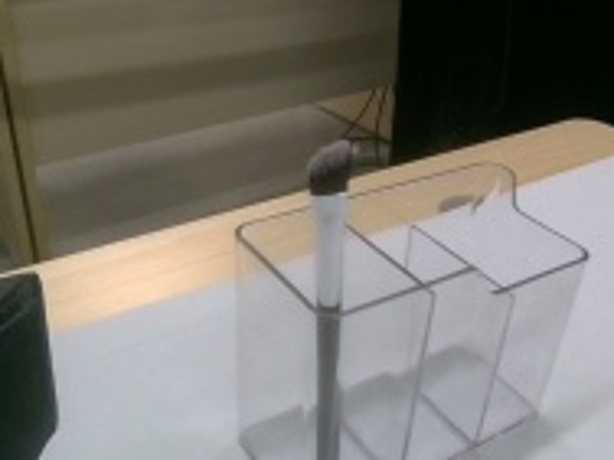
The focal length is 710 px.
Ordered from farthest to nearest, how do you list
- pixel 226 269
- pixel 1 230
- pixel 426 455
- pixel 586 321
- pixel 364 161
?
1. pixel 364 161
2. pixel 1 230
3. pixel 226 269
4. pixel 586 321
5. pixel 426 455

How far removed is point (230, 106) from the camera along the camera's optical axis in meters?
1.65

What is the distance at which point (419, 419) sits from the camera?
0.26m

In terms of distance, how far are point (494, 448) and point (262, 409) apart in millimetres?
106

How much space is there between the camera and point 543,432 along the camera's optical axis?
0.31 meters

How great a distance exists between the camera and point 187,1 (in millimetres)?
1464

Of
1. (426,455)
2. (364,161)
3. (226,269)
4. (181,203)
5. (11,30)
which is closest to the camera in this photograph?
(426,455)

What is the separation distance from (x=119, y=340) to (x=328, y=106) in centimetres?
192.1

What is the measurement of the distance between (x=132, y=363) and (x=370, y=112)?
6.084 ft

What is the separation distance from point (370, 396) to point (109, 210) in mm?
1614

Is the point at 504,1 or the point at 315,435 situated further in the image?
the point at 504,1

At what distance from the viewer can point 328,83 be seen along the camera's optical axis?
5.902 ft

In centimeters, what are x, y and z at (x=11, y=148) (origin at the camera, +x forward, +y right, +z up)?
(136.3, -57.1, 15.7)

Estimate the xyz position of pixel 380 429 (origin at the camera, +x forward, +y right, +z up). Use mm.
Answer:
(247, 26, -70)

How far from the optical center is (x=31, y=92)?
4.437 ft

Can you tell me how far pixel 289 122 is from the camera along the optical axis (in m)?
2.28

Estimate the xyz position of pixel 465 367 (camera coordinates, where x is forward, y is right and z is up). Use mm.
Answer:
(258, 58, -50)

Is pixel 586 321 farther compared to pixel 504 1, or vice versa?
pixel 504 1

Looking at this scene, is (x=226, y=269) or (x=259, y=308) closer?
(x=259, y=308)

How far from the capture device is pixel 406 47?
54.81 inches

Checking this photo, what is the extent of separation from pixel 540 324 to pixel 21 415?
0.23m

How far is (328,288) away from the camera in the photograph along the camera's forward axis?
0.20 m

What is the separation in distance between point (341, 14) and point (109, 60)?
596mm
